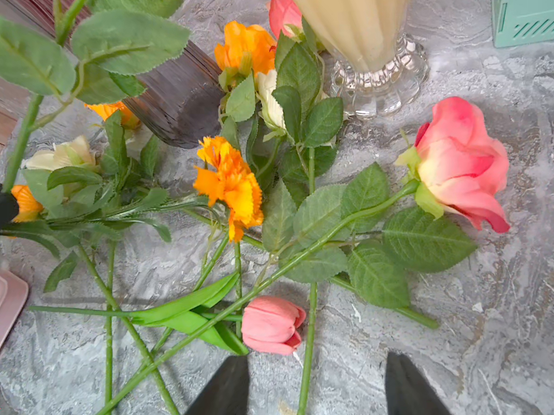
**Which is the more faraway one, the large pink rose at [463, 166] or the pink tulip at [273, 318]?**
The pink tulip

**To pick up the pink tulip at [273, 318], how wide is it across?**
40 mm

